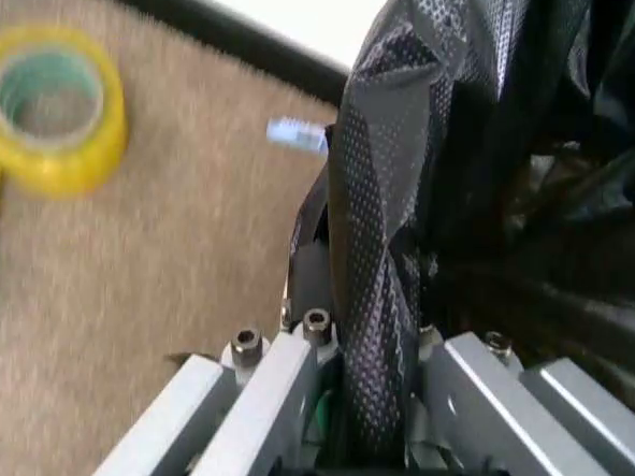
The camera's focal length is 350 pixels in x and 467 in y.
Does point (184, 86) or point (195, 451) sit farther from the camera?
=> point (184, 86)
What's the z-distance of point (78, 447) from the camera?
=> 28.9 cm
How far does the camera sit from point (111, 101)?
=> 34.3 cm
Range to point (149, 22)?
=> 42.1 cm
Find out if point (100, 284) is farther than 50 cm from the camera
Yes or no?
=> no
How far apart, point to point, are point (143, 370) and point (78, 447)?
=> 6.5 cm
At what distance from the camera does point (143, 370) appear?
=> 32.6 cm
